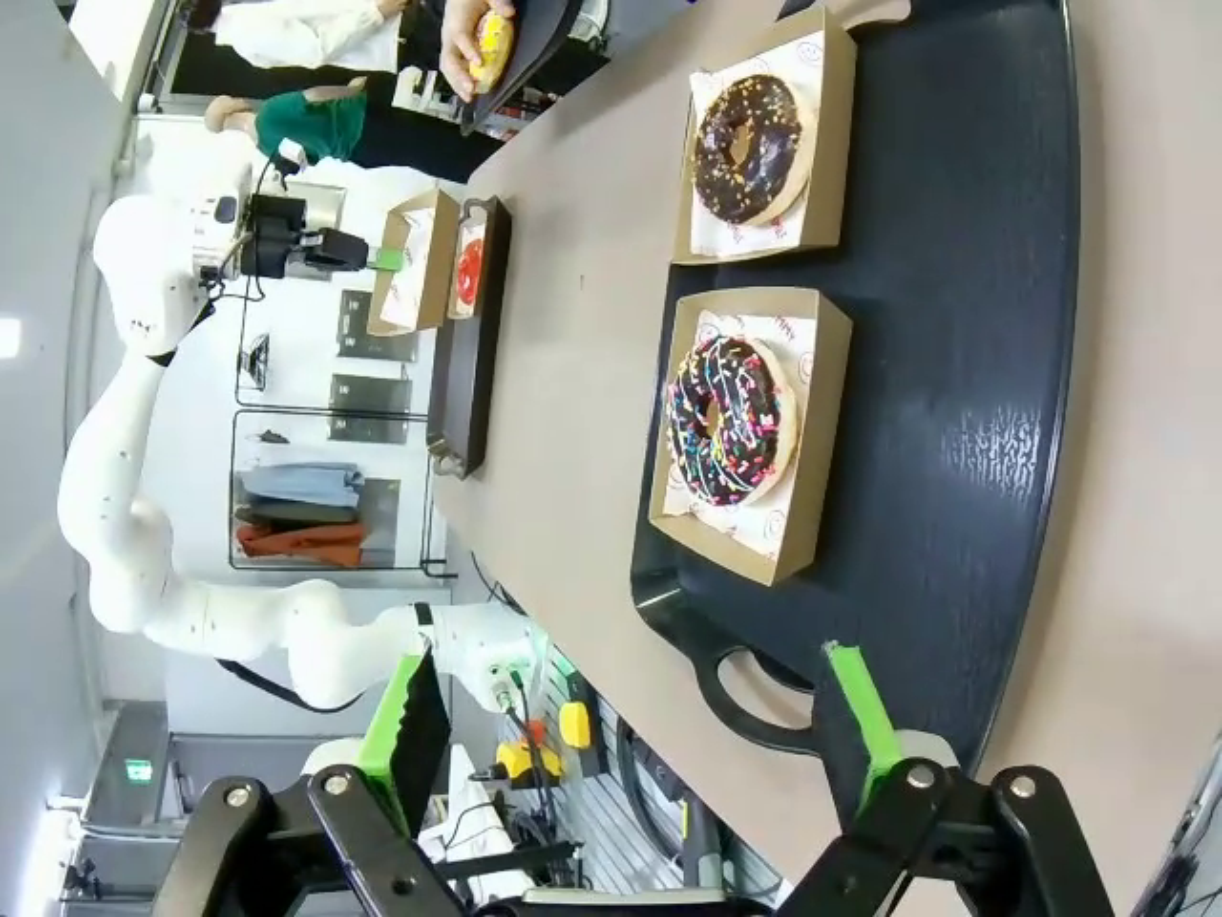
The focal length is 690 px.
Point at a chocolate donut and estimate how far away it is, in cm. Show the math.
Location: (732, 463)
Opposite edges: (732, 339), (732, 505)
Apparent span = 505 - 339 = 166 px
True span ≈ 8.7 cm
Depth = focal length · true span / apparent span = 690 · 8.7 / 166 = 36.2 cm
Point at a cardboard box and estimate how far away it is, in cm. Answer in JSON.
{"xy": [760, 300], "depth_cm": 34.5}
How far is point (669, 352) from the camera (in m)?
0.446
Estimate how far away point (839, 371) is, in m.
0.324
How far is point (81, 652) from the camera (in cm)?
331.1
